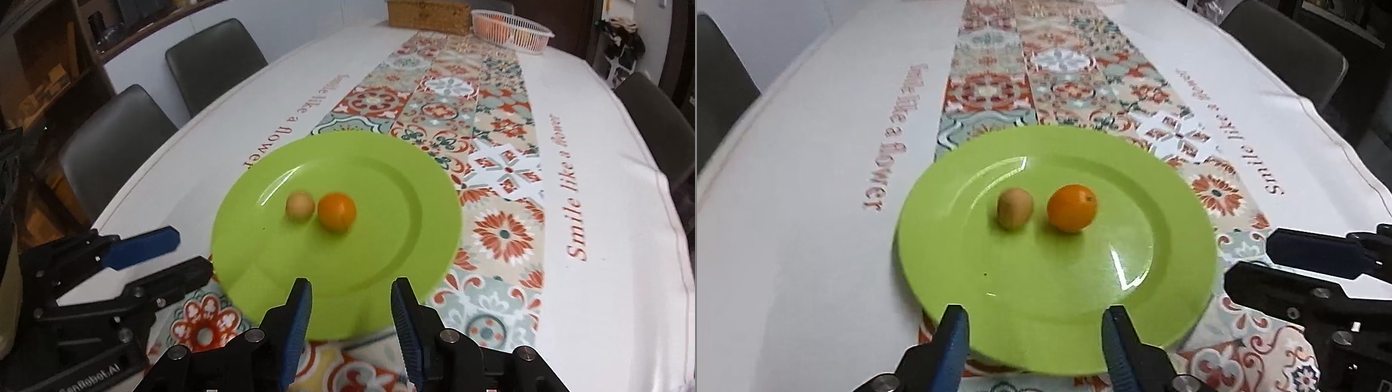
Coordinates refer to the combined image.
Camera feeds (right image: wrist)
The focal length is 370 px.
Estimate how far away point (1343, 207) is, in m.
0.32
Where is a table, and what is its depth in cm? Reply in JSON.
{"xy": [768, 263], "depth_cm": 22.9}
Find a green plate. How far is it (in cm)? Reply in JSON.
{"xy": [978, 293], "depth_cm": 21.7}
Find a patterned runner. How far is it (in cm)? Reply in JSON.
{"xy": [1058, 66], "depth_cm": 46.8}
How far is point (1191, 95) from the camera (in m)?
0.44
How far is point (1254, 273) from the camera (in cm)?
13.1
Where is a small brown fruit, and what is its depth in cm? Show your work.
Location: (1015, 210)
Edge pixels: (1012, 231), (1016, 188)
Apparent size = sqrt((1016 - 1012)^2 + (231 - 188)^2) = 43 px
Physical size ≈ 3.0 cm
Distance from the camera = focal length * physical size / apparent size = 370 * 3.0 / 43 = 25.8 cm
